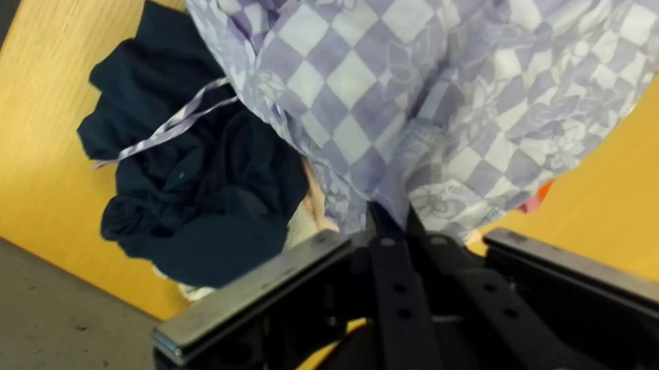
Estimate the distance that separates pixel [190, 105] and the thin checked strap at [169, 128].

2.9 cm

How long would a straight line from pixel [48, 61] to pixel [141, 58] be?

About 14.6 cm apart.

What distance is pixel [222, 308] from the camera at?

Roughly 9.3 cm.

